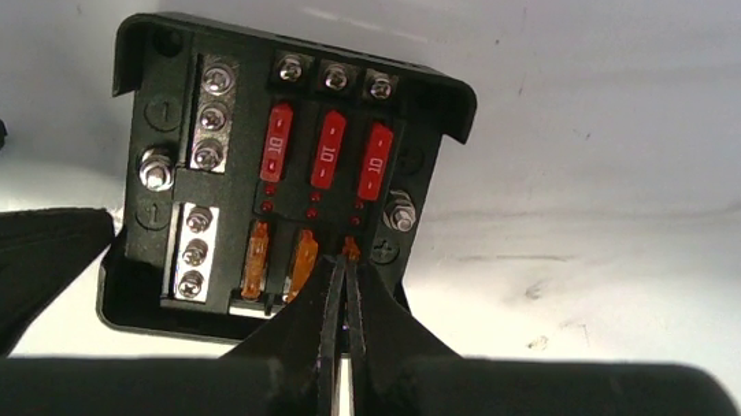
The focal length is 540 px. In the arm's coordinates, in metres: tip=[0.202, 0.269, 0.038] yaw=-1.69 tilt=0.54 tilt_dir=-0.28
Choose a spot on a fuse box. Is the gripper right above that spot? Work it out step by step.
Fuse box: at (284, 188)
Spot straight below the gripper: (329, 226)
Error right in the picture ≈ -0.013 m
Error up in the picture ≈ 0.022 m
Picture right, in the arm's axes = (cos(yaw), sin(yaw)) = (cos(-1.69), sin(-1.69)) = (-0.119, -0.993)
Picture up, in the arm's axes = (-sin(yaw), cos(yaw)) = (0.993, -0.119)
Move = error right × picture right + error up × picture up = -0.013 × (-0.119, -0.993) + 0.022 × (0.993, -0.119) = (0.023, 0.010) m
New position = tip + move = (0.202, 0.269) + (0.023, 0.010) = (0.225, 0.279) m
Distance to move = √(0.023² + 0.010²) = 0.025 m
Lined up (within 0.02 m)? 0.025 ≥ 0.02, so no
